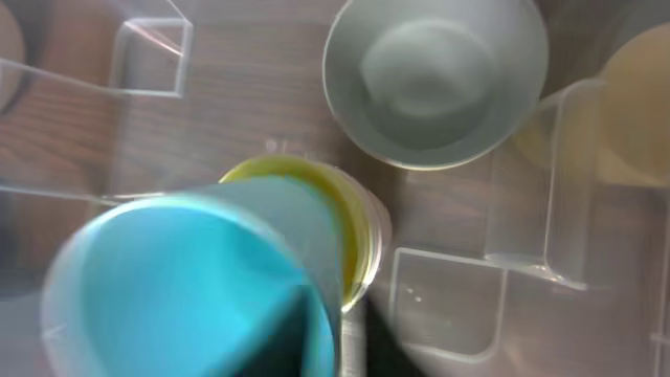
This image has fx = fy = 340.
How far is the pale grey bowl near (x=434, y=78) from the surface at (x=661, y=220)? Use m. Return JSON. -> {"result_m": 0.171}
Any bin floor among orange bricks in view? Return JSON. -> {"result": false}
